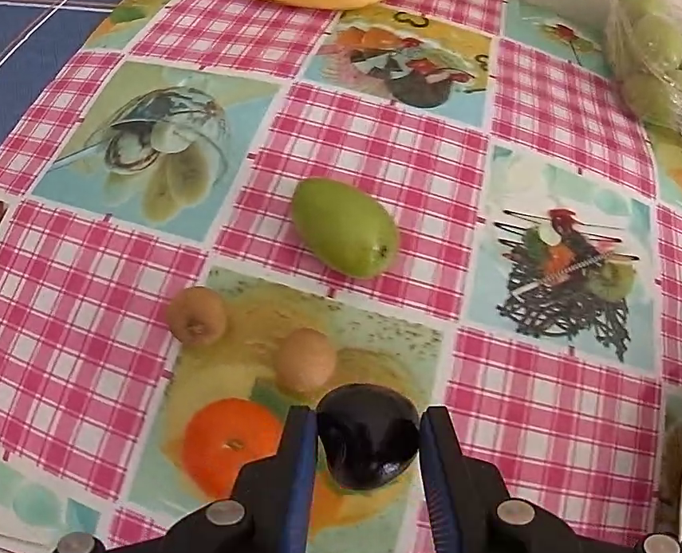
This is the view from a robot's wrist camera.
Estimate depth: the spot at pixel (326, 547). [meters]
0.179m.
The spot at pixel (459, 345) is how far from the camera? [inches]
8.8in.
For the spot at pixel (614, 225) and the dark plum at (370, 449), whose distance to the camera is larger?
The spot at pixel (614, 225).
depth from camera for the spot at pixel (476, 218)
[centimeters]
25.6cm.
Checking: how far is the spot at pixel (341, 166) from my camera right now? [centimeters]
26.3cm.
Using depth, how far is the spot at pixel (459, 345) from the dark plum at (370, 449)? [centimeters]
11.8cm.
